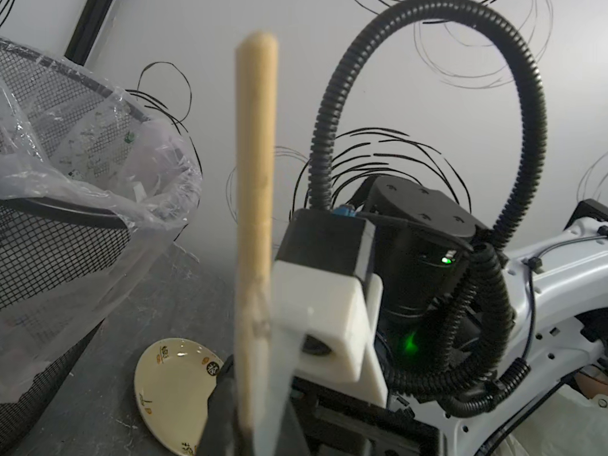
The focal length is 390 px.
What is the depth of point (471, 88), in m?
0.638
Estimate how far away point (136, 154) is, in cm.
35.2
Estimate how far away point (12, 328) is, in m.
0.218
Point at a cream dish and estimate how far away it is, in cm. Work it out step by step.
Pixel: (171, 391)
Endpoints: (156, 439), (188, 339)
Apparent span = √((188 - 156)² + (439 - 339)²) = 105 px
Actual span ≈ 12.7 cm
Depth = focal length · actual span / apparent span = 390 · 12.7 / 105 = 47.2 cm
